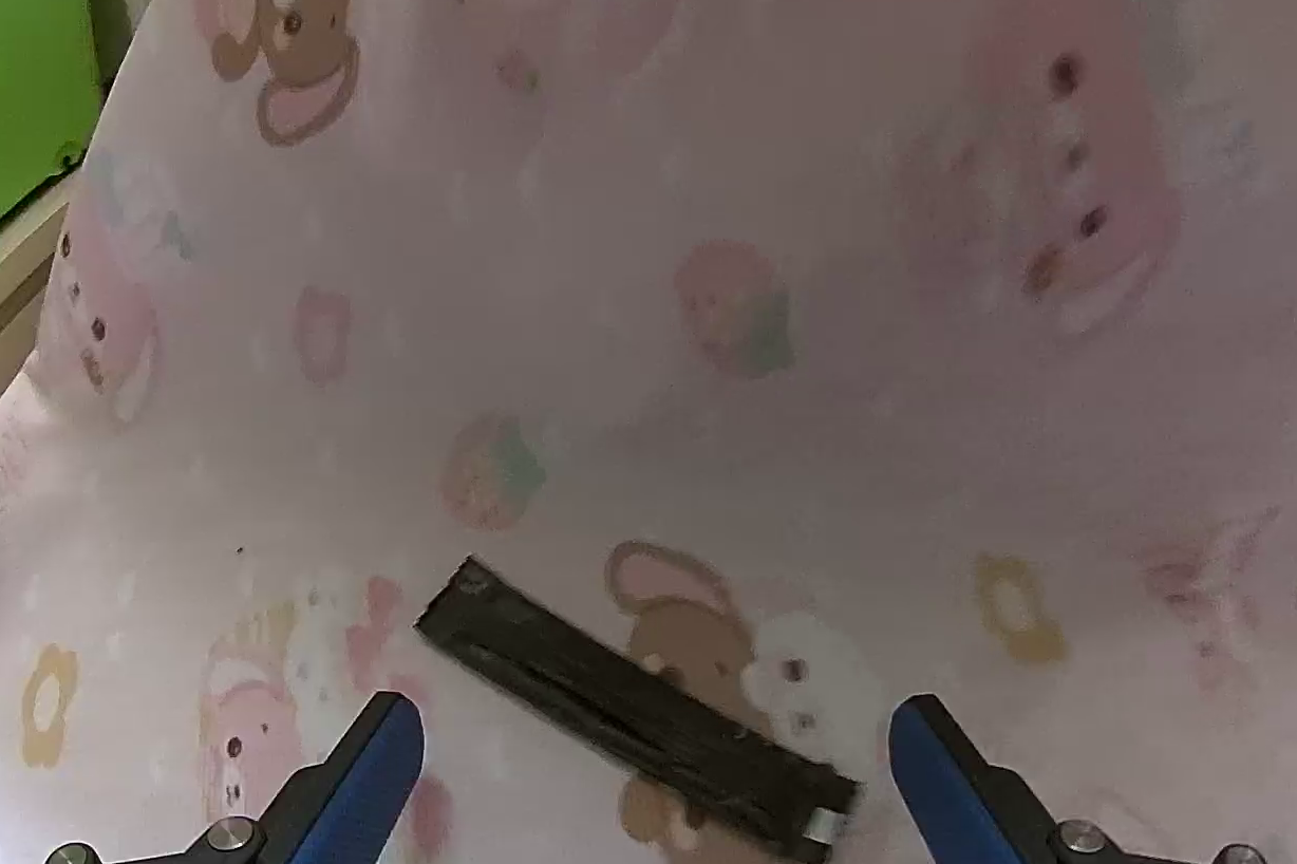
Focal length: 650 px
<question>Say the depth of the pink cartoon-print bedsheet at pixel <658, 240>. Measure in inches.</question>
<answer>Depth: 5.0 inches.</answer>
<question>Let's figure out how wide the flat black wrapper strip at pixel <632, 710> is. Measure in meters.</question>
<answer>Probably around 0.021 meters.</answer>
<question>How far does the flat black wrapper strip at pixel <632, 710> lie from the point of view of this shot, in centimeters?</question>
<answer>Close to 13.3 centimeters.</answer>
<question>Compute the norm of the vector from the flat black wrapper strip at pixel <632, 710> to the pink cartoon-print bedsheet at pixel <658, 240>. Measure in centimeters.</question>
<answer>roughly 10.0 centimeters</answer>
